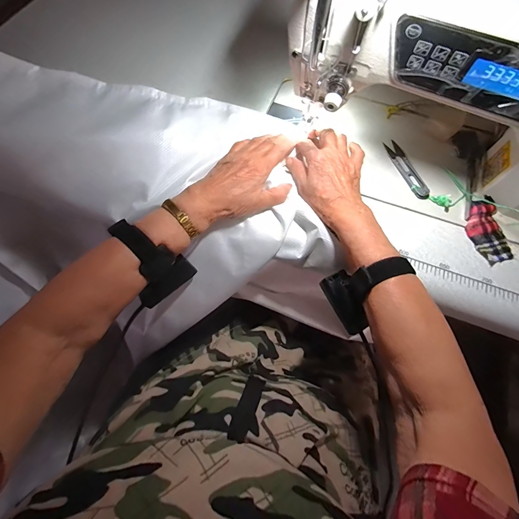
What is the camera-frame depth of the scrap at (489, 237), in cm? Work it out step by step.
Edges: (472, 200), (496, 264)
Real span across the view: about 8.7 cm
Span in the image = sqrt((496 - 472)^2 + (264 - 200)^2) = 68 px
Focal length: about 310 px
Depth = focal length * real span / span in the image = 310 * 8.7 / 68 = 39.7 cm
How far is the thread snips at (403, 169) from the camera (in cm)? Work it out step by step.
Edges: (383, 142), (421, 199)
Real span across the view: about 9.7 cm
Span in the image = sqrt((421 - 383)^2 + (199 - 142)^2) = 69 px
Depth = focal length * real span / span in the image = 310 * 9.7 / 69 = 43.6 cm
